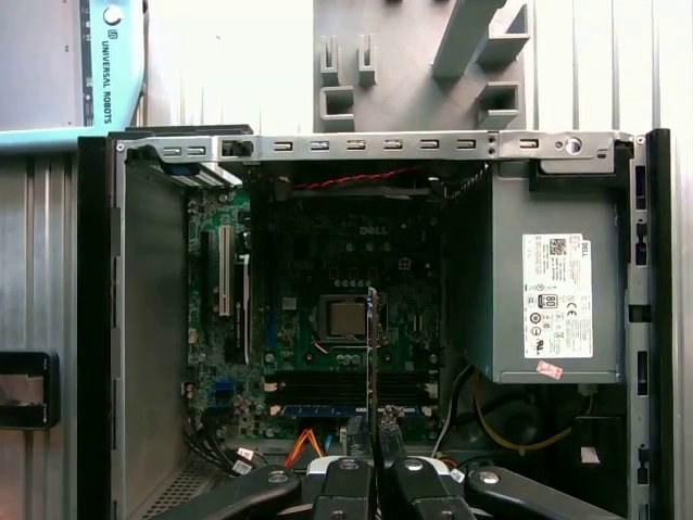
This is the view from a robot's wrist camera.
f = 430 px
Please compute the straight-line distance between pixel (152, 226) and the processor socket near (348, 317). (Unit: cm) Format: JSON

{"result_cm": 18.9}

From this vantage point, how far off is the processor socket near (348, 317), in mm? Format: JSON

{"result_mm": 406}

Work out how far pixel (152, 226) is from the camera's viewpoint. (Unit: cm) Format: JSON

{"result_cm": 35.7}

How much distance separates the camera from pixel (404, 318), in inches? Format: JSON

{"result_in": 16.1}

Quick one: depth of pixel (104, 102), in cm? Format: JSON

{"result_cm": 40.8}

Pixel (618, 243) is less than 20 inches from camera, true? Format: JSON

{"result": true}

